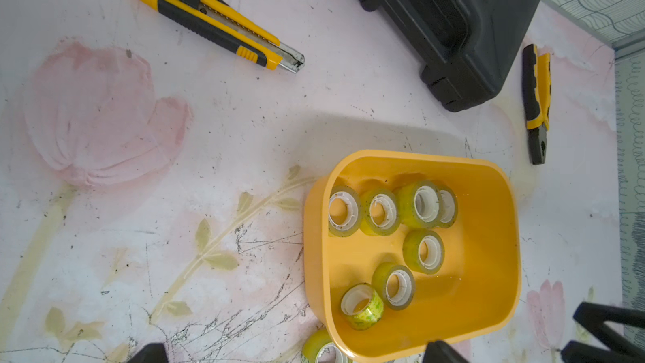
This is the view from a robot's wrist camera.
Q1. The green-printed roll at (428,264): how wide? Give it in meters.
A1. 0.048

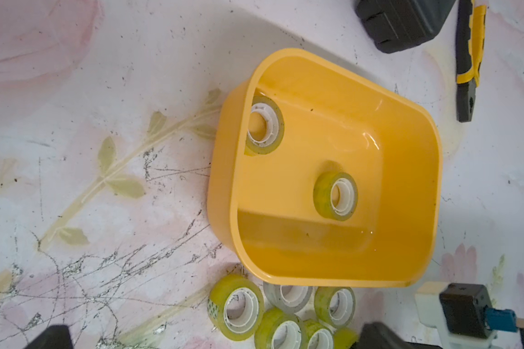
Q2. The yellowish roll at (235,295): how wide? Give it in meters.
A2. 0.051

